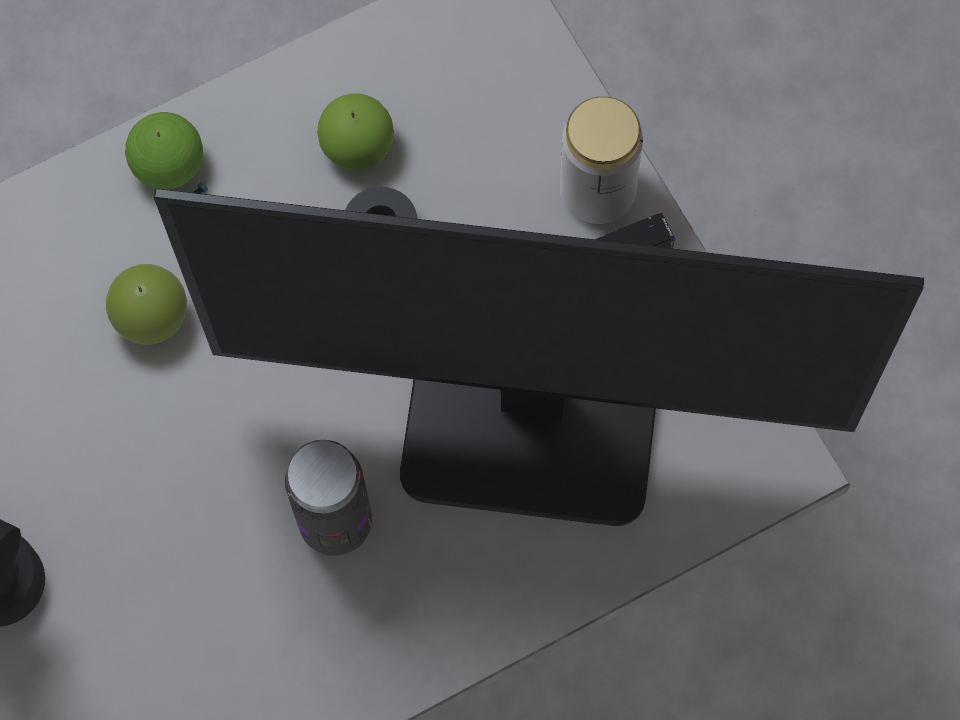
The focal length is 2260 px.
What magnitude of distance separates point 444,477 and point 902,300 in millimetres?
530

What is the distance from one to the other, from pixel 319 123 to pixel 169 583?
0.444 metres

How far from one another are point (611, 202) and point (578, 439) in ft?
0.714

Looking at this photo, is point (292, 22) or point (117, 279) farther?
point (292, 22)

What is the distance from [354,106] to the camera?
2.066 m

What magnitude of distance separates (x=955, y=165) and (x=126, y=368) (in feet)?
4.219

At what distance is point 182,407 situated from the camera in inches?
80.33

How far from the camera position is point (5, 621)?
6.427 feet

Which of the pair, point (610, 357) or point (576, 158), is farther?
point (576, 158)

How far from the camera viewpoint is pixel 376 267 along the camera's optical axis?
1698mm

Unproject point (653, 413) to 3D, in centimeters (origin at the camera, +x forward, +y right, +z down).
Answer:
(202.3, 15.6, 4.8)

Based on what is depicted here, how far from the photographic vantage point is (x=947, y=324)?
2.829 m

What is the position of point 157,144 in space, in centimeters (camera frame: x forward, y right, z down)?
(205.5, -29.4, -19.6)

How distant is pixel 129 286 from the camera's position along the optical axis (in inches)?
79.10

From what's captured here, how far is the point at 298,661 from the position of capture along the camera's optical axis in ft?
6.439

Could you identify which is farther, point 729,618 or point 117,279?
point 729,618

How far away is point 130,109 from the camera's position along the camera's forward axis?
115.80 inches

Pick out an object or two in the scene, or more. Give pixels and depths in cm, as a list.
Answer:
- monitor (535,340): 180.5 cm
